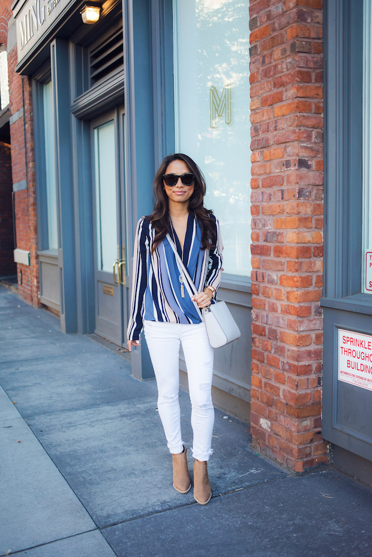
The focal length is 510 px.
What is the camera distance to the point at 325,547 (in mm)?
2486

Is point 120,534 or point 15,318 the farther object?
point 15,318

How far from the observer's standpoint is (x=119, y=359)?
20.1 feet

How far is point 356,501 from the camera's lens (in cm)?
288

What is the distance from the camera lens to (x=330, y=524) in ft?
8.78

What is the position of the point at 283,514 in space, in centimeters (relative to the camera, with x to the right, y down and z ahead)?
(53, 128, 278)

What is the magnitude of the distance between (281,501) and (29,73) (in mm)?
8671

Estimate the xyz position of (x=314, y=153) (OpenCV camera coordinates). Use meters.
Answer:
(0.77, -0.75, 3.07)

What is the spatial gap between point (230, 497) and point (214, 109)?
123 inches

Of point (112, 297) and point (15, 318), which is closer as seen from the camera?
point (112, 297)

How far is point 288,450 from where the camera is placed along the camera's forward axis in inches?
127

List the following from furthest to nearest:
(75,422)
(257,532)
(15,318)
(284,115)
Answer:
(15,318) > (75,422) > (284,115) > (257,532)

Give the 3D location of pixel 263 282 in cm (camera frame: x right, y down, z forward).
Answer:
(52, 3, 341)

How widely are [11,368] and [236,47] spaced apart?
406 centimetres

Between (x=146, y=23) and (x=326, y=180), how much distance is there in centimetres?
306

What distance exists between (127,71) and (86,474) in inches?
153

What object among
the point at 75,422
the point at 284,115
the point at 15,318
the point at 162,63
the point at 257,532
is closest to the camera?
the point at 257,532

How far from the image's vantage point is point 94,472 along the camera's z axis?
332 centimetres

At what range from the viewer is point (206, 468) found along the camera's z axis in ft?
9.57

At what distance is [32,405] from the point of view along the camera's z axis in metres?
4.56

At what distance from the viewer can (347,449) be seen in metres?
3.11

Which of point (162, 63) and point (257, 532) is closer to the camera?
point (257, 532)

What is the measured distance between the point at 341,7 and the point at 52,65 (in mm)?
5690
